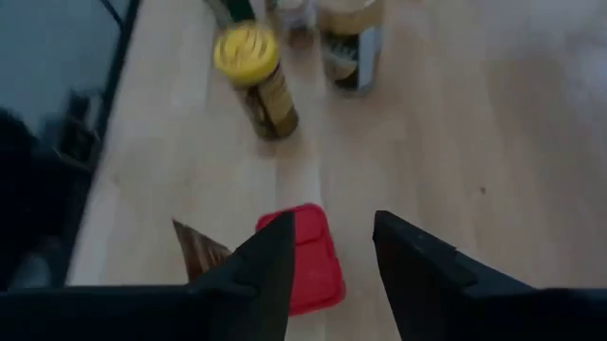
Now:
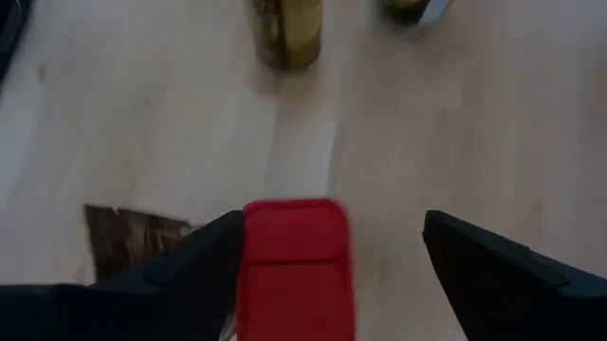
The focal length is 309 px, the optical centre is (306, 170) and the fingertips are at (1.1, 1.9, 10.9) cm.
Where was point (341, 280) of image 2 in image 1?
[326, 251]
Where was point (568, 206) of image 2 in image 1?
[505, 186]
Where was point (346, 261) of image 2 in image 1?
[327, 239]
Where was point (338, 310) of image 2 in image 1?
[327, 270]
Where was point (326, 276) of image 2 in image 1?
[317, 249]
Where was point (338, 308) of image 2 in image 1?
[327, 269]
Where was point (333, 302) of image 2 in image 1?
[323, 266]
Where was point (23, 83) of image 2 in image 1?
[104, 188]
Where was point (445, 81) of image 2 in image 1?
[390, 121]
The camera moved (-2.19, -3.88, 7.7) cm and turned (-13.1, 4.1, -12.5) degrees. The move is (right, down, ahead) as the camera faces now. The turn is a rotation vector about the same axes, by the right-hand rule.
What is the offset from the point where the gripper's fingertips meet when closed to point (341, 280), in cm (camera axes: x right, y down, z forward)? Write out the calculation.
In image 1: (326, 251)
Lens distortion: small
With the camera's turn undone = (326, 251) rotated by (13.1, -4.1, 12.5) degrees = (294, 179)
Disparity in y = 179 - 280 = -101 px
Pixels from centre = 179 - 170 = 9 px
Depth = (focal length * move down - pixels from centre * move ahead) / disparity = (309 * (-3.88) - 9 * 7.7) / (-101) = (-1198.92 - 69.3) / (-101) = -1268.22 / (-101) = 12.6 cm
Right of the camera = (x - centre x) * depth / focal length = (341 - 306) * 12.6 / 309 = 1.4 cm
Down from the camera = (y - centre y) * depth / focal length = (280 - 170) * 12.6 / 309 = 4.5 cm
Offset = (right, down, depth) - fingertips = (1.4, 4.5, 12.6) - (1.1, 1.9, 10.9) = (0.3, 2.6, 1.7) cm
Between the fingers? no
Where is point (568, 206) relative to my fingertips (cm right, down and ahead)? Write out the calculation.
In image 1: (505, 186)
Lens distortion: small
With the camera's turn undone = (505, 186) rotated by (13.1, -4.1, 12.5) degrees = (475, 155)
Disparity in x = 475 - 568 = -93 px
Pixels from centre = 475 - 306 = 169 px
Depth = (focal length * move right - pixels from centre * move ahead) / disparity = (309 * (-2.19) - 169 * 7.7) / (-93) = (-676.71 - 1301.3) / (-93) = -1978.01 / (-93) = 21.3 cm
Right of the camera: about 18.3 cm
Down from the camera: about 2.5 cm
Offset = (right, down, depth) - fingertips = (18.3, 2.5, 21.3) - (1.1, 1.9, 10.9) = (17.2, 0.6, 10.4) cm
Between the fingers? no
